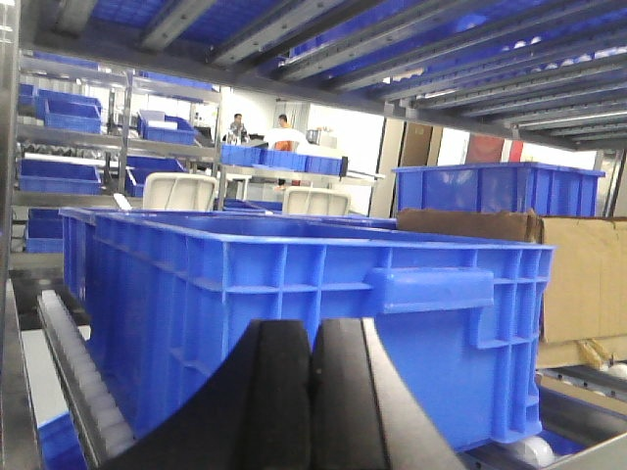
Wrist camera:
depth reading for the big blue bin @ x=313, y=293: 292 mm
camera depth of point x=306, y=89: 1181 mm
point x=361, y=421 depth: 77 mm
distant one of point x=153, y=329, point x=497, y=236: point x=497, y=236
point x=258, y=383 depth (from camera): 88 mm
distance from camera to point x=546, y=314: 609 mm
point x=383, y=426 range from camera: 76 mm
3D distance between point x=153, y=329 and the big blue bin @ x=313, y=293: 142 mm
